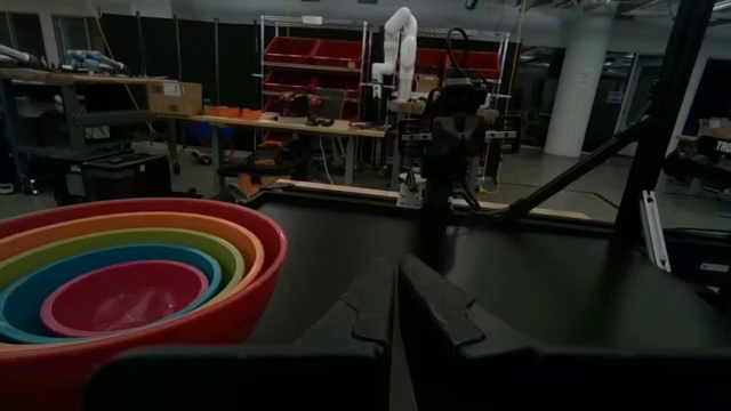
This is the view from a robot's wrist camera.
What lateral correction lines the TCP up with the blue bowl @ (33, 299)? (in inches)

left by 11.1

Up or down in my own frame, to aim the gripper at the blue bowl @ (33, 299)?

down

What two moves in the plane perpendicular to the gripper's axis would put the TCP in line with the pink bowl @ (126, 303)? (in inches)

left by 9.2 / down by 5.5

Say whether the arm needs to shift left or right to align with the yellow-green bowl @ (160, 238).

left

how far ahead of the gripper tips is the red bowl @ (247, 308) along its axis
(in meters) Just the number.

0.141

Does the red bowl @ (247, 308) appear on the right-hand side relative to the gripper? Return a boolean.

False

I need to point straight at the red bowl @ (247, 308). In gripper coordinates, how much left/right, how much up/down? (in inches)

left by 4.0 / down by 4.4

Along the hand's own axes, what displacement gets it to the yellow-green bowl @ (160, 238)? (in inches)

left by 9.0 / down by 4.1 / forward by 10.0

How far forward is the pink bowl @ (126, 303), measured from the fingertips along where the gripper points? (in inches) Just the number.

7.4

